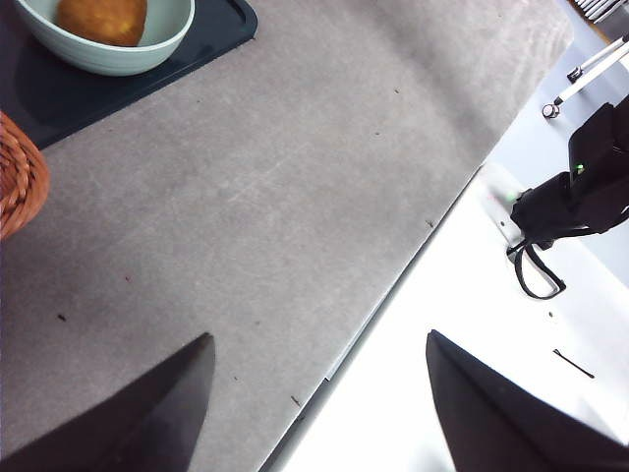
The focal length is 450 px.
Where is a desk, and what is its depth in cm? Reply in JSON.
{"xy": [296, 177], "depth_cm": 39.0}
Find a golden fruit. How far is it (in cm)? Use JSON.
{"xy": [103, 17], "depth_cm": 30.9}
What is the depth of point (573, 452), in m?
0.068
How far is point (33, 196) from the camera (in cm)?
23.0
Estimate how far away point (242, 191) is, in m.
0.360
